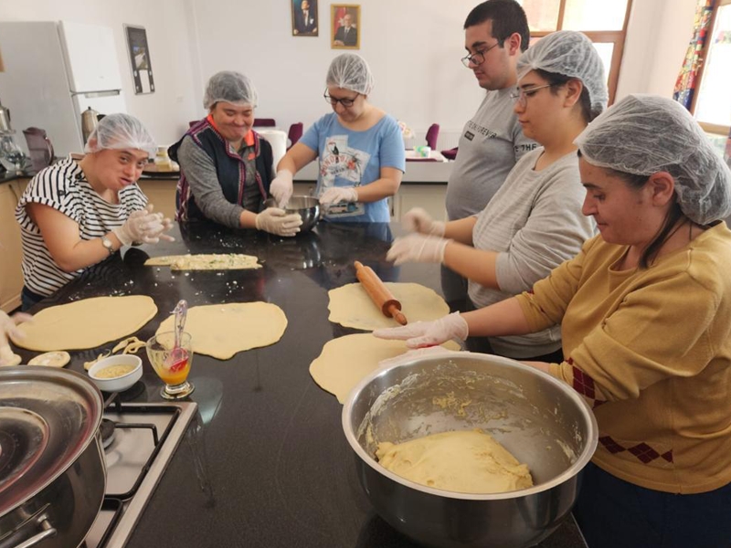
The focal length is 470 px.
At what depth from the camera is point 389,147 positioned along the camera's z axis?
2.32 meters

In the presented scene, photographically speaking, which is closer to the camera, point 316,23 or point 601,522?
point 601,522

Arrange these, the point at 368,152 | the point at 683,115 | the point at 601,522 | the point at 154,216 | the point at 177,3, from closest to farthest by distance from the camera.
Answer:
the point at 683,115
the point at 601,522
the point at 154,216
the point at 368,152
the point at 177,3

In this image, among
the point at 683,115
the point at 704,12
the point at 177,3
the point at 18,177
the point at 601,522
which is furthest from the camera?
the point at 177,3

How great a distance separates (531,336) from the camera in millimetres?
1372

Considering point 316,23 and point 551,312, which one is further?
point 316,23

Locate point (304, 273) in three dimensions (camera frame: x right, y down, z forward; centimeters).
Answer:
(-23, 0, 178)

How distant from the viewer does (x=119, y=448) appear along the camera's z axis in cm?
92

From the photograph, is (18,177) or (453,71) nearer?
(18,177)

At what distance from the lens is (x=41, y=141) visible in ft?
10.8

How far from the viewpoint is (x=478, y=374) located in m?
0.98

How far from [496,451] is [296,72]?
6510 millimetres

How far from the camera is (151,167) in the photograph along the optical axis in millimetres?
3348

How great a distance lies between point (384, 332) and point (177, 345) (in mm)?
517

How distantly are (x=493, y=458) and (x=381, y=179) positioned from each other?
5.49 ft

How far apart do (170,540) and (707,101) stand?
227 inches

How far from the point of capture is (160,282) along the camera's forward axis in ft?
5.51

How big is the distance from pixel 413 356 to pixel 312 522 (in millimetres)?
371

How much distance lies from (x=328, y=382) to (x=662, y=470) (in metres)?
0.74

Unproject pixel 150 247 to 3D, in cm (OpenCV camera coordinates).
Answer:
(-92, -12, 202)

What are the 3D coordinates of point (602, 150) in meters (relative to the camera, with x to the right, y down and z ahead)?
(0.44, -0.23, 0.88)

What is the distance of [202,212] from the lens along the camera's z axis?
91.0 inches

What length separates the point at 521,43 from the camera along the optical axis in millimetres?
1889
